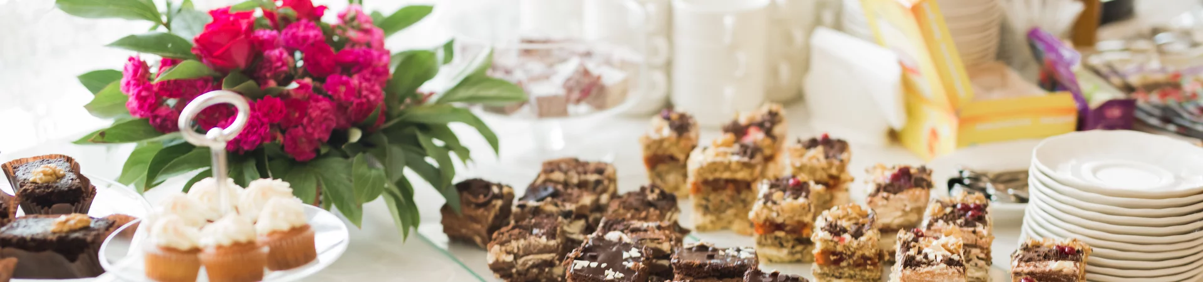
What's the overall length of the layered cake slice at pixel <724, 185>? Give it in millimeters. Roughly is fine. Tell me briefly. -> Approximately 75 millimeters.
The layered cake slice at pixel <724, 185> width? Give it in millimeters. Roughly is fine. Answer in a sentence. -> I'd put it at 52 millimeters.
What is the depth value of the green leaf at pixel <121, 133>? Give it in millimeters. Roughly is fine. Tell me briefly. -> 1007 millimeters, roughly.
the depth at the layered cake slice at pixel <724, 185>? Give it in millimeters. Roughly is fine. Tell me briefly. -> Approximately 1145 millimeters.
